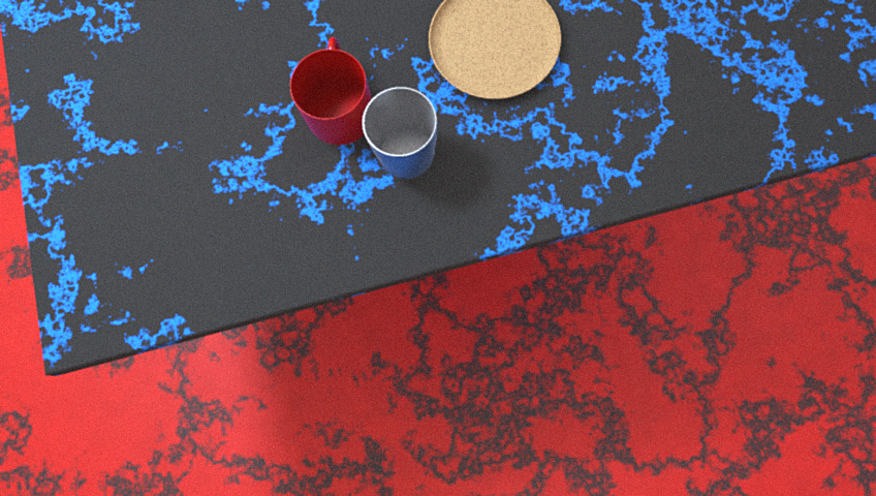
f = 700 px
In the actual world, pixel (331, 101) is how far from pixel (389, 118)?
4.2 inches

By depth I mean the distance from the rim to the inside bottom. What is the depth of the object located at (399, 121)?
4.3 inches

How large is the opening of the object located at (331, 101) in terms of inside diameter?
3.8 inches

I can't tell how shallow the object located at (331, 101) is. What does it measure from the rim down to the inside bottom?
3.6 inches

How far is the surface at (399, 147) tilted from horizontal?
0°

